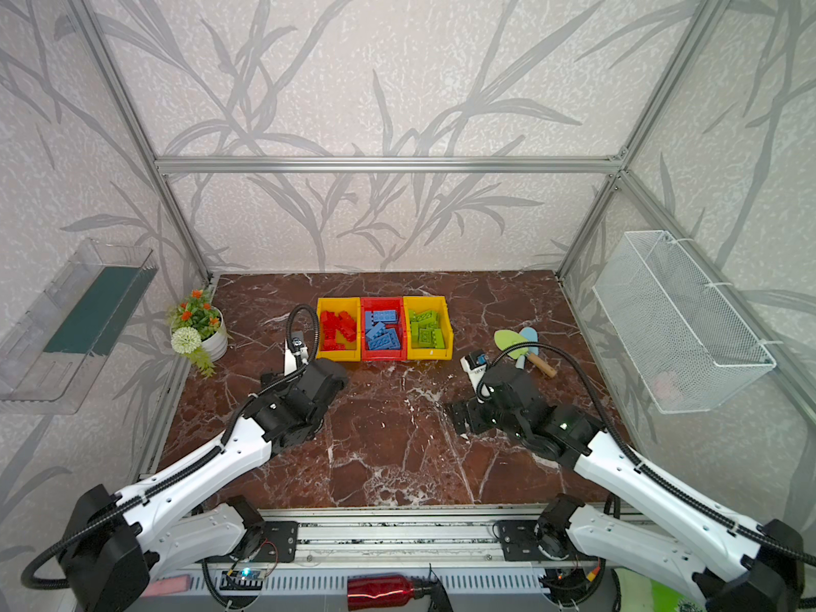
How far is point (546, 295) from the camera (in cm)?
118.0
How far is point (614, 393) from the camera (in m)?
1.012
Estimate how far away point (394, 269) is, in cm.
126.4
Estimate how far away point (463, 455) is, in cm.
86.5
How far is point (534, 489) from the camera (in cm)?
81.6
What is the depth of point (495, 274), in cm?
123.8
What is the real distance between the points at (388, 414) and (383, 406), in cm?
2.3
